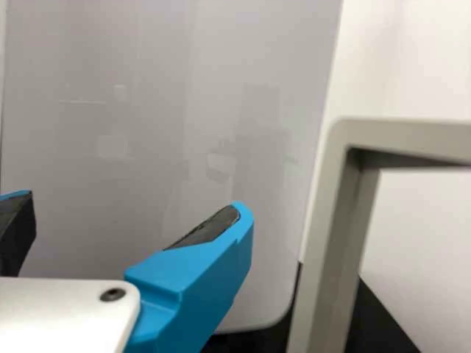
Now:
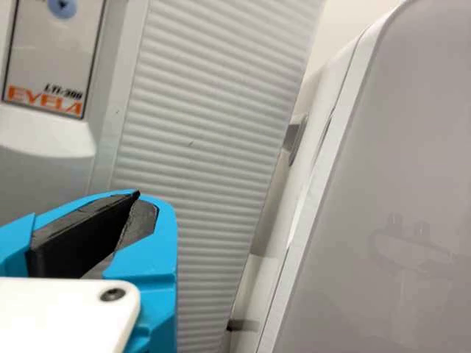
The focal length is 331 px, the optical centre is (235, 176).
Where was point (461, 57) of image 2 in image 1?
out of view
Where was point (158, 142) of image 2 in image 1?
out of view
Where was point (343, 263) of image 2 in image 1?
[32, 75]
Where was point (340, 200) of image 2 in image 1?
[17, 28]
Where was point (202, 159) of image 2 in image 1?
out of view
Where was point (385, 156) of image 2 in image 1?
out of view
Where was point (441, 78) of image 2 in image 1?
out of view
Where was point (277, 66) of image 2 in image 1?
out of view
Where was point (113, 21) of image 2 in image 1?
out of view
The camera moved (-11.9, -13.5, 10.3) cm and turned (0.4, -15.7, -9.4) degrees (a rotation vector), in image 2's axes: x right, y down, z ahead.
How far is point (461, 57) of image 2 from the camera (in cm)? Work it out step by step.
Same point in image 1: out of view, so can't triangulate
Depth by eye ≈ 15.1 cm
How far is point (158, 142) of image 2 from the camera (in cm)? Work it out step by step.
Same point in image 1: out of view, so can't triangulate
Depth by eye ≈ 23.1 cm
